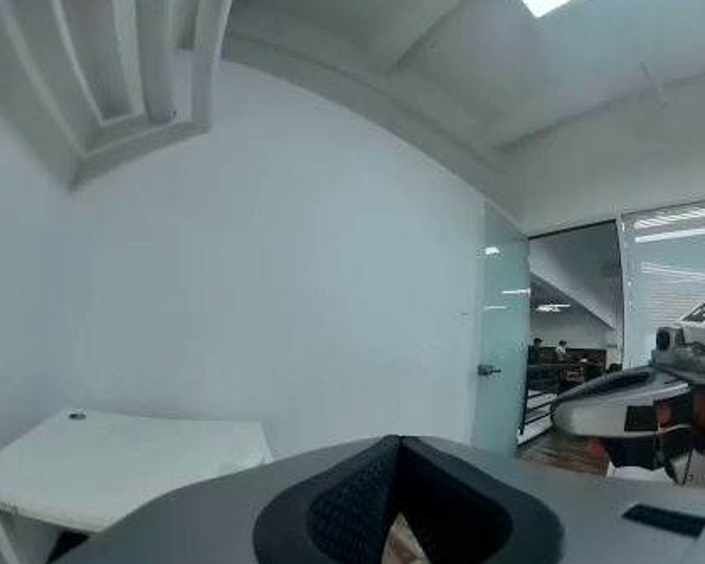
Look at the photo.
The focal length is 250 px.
In camera coordinates, the spot at pixel [443, 127] has a depth of 7 ft.
For the spot at pixel [190, 162] versus the spot at pixel [389, 280], closer to the camera is the spot at pixel [190, 162].
The spot at pixel [603, 172] and the spot at pixel [512, 167] differ in depth, and the closer of them is the spot at pixel [603, 172].
Along the camera's viewing axis, the spot at pixel [317, 436] is 4 ft out.
